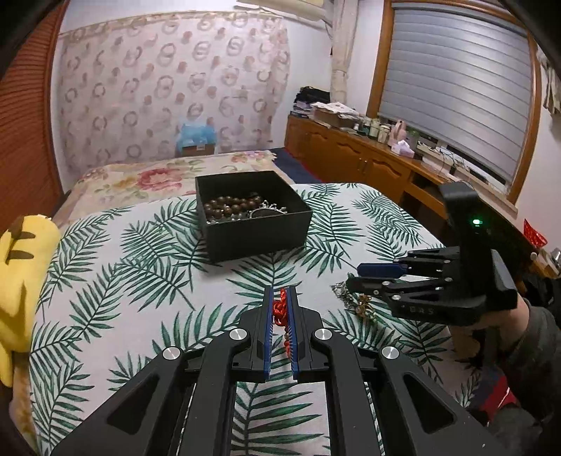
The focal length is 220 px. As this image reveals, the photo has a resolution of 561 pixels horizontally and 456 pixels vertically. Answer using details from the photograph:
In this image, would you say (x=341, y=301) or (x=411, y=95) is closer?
(x=341, y=301)

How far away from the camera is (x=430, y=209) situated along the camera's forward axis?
1195 millimetres

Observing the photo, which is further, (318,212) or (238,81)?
(238,81)

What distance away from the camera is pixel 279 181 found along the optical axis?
0.327 meters

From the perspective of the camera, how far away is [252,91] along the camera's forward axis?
5.772 ft

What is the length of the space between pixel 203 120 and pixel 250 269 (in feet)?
6.711

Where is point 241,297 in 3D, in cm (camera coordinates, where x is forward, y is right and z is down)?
(21.5, -4.1, 6.1)

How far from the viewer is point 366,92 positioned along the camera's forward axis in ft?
5.337

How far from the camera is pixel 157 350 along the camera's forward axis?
151 millimetres

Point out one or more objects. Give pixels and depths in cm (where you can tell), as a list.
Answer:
- wooden cabinet (367, 165): 142.4 cm
- red cord bracelet (279, 308)
- bed (157, 179): 100.3 cm
- yellow plush (20, 281)
- black box (252, 219): 22.7 cm

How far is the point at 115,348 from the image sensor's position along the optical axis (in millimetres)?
137

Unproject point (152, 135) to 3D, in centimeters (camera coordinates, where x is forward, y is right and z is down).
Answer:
(158.5, -118.9, -95.7)

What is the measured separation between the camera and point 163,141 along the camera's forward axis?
1.674m

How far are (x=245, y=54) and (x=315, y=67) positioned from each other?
80.2 cm

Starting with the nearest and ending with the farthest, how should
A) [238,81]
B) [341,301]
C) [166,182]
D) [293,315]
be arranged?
[293,315] < [341,301] < [166,182] < [238,81]

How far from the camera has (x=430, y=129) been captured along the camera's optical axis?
49.98 inches

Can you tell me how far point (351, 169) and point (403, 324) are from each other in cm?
156.4

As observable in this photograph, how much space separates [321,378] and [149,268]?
0.231 metres
